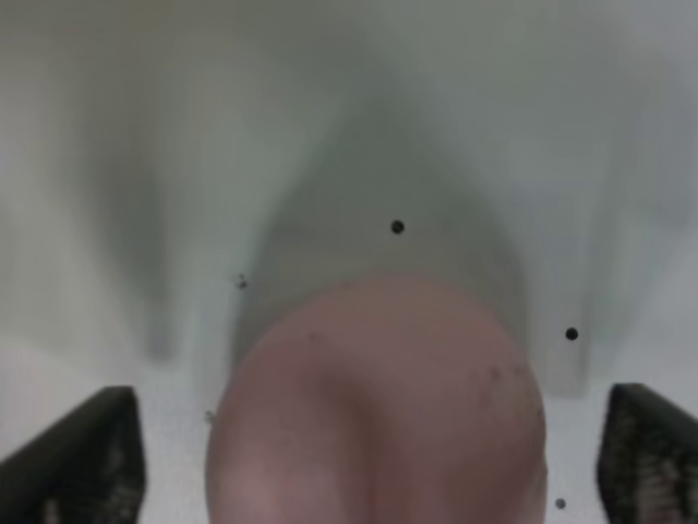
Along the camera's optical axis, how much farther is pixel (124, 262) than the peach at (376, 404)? by 1.1 inches
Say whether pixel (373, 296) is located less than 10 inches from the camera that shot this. Yes.
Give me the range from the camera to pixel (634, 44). Maybe 5.0 inches.
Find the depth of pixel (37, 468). Close to 3.4 inches.
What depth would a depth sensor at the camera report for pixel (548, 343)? It's roughly 5.6 inches from the lens.
